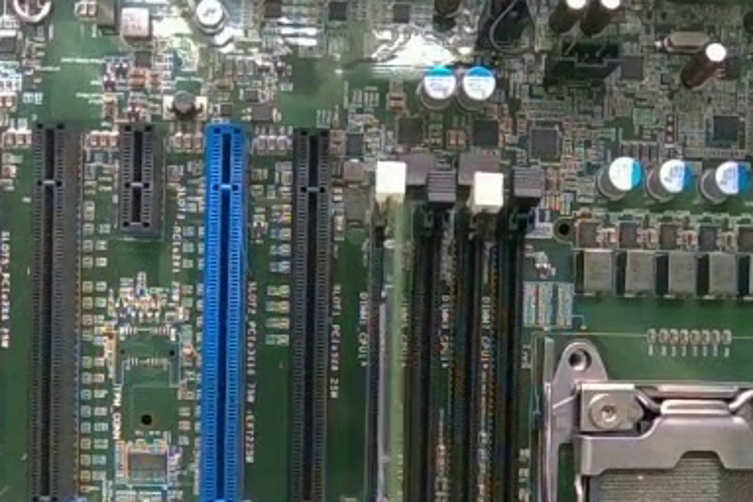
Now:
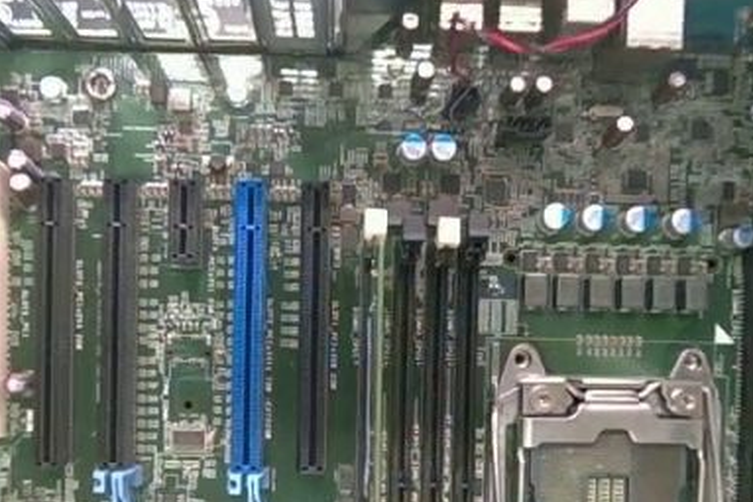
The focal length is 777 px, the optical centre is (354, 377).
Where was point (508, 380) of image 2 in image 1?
[561, 387]
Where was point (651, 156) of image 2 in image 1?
[743, 98]
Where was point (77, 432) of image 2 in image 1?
[2, 454]
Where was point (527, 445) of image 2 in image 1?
[586, 472]
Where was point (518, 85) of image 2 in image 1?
[576, 1]
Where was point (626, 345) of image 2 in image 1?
[711, 342]
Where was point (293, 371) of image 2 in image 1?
[283, 375]
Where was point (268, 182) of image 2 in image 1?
[250, 129]
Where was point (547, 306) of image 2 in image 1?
[611, 291]
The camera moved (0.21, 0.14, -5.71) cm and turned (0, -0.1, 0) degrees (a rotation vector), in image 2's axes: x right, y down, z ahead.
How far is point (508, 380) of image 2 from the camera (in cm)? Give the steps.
Match in image 1: (561, 387)
Lens distortion: small
With the camera's turn undone = (561, 387) rotated by (0, 0.1, 0) degrees = (562, 387)
Disparity in x = 562 - 508 = 54 px
Pixels from centre = 562 - 354 = 208 px
Depth = (focal length * move right - pixels from centre * move ahead) / disparity = (777 * 0.21 - 208 * (-5.71)) / 54 = (163.17 - (-1187.68)) / 54 = 1350.85 / 54 = 25.0 cm
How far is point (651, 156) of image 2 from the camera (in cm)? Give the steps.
Match in image 1: (743, 98)
Lens distortion: small
With the camera's turn undone = (743, 98) rotated by (0, 0.1, 0) degrees = (745, 98)
Disparity in x = 745 - 651 = 94 px
Pixels from centre = 745 - 354 = 391 px
Depth = (focal length * move right - pixels from centre * move ahead) / disparity = (777 * 0.21 - 391 * (-5.71)) / 94 = (163.17 - (-2232.61)) / 94 = 2395.78 / 94 = 25.5 cm
